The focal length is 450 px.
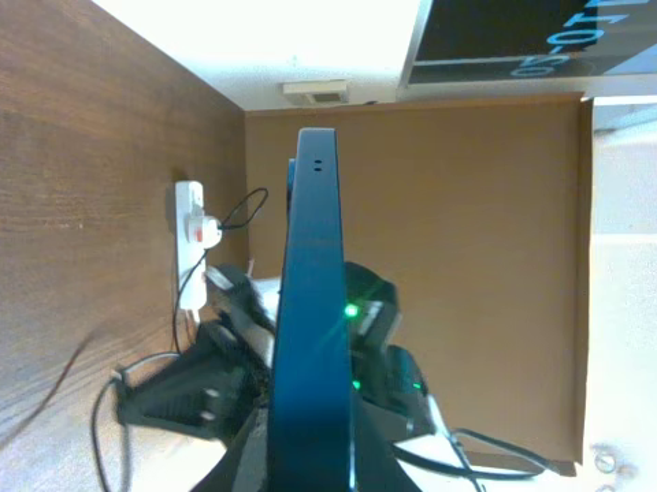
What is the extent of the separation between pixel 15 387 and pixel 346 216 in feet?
2.546

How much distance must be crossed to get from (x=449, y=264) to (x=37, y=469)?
0.853m

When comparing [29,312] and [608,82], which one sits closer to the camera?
[29,312]

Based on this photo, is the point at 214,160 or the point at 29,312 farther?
the point at 214,160

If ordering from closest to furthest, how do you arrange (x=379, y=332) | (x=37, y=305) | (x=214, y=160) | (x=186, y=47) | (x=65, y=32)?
(x=379, y=332)
(x=37, y=305)
(x=65, y=32)
(x=186, y=47)
(x=214, y=160)

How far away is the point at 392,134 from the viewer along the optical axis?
1.038 metres

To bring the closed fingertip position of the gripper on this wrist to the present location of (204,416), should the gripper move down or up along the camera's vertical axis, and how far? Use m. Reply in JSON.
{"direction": "down", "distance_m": 0.094}

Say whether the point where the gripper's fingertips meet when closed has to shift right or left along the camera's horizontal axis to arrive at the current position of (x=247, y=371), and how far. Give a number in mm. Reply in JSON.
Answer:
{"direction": "left", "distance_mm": 58}

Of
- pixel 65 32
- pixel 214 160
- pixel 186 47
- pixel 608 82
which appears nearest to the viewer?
pixel 65 32

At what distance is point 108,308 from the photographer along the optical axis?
516 millimetres

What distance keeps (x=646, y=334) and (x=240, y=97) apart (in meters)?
2.639

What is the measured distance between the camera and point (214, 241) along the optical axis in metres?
0.711

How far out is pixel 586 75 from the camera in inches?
39.09

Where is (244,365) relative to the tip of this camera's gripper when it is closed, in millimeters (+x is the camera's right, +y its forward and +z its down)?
(-60, 235, 56)

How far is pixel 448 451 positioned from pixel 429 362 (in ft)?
2.159

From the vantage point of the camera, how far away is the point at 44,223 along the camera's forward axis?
1.353ft

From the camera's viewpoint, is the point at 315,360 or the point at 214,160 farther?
the point at 214,160

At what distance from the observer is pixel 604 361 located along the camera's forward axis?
2.544 m

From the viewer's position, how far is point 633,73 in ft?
3.181

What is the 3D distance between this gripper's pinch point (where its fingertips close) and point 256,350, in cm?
25.5

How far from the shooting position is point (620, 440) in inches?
101.67

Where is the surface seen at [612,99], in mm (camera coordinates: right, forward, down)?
(635, 998, -329)

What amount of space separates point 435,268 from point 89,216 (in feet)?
2.492

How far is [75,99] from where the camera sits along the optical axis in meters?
0.458

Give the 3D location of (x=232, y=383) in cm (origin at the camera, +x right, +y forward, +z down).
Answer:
(-7.0, 32.0, 10.0)

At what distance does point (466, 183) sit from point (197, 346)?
825 millimetres

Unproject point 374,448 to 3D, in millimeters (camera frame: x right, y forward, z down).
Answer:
(7, 65, 30)
